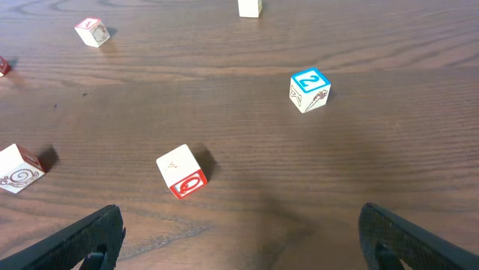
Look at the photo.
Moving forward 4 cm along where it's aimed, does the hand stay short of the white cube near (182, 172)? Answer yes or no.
Yes.
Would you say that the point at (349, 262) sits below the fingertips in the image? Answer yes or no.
Yes.
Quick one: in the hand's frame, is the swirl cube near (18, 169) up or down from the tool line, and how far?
52 mm down.
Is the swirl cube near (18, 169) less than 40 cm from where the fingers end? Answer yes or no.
Yes.
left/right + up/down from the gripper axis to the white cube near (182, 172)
47 mm left and 43 mm down.
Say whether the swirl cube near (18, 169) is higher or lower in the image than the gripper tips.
Higher.
